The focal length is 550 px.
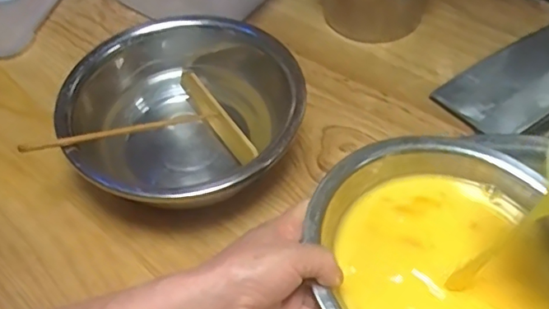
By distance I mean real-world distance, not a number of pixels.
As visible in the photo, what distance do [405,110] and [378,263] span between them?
0.36 metres

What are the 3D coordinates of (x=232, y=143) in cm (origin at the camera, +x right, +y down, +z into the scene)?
(-5.3, -1.3, 67.3)

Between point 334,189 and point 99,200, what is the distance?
1.097 feet

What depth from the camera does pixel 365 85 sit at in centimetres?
74.0

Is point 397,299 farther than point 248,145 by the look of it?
No

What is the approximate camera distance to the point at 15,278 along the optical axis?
603 mm

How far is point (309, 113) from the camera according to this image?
69.7cm

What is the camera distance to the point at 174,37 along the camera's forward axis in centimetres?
68.2

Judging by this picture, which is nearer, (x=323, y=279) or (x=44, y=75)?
(x=323, y=279)

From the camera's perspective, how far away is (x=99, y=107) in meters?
0.66

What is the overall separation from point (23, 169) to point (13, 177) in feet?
0.05

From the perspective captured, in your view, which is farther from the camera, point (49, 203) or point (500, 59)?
point (500, 59)

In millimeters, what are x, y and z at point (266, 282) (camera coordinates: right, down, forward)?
(-5, 76, 326)

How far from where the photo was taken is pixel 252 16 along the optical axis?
847 millimetres

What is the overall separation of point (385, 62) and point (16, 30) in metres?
0.73

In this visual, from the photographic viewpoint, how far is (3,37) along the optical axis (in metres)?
1.04

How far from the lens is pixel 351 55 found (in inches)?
30.24

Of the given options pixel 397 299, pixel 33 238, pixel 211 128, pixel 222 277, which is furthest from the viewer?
pixel 211 128

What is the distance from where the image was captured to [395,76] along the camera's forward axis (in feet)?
2.46

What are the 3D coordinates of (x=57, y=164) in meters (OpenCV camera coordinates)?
(-0.268, 0.012, 0.649)

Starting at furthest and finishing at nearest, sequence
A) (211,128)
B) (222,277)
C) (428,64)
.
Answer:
(428,64) > (211,128) > (222,277)

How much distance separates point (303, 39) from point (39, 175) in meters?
0.40

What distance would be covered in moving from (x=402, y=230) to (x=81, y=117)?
0.41 meters
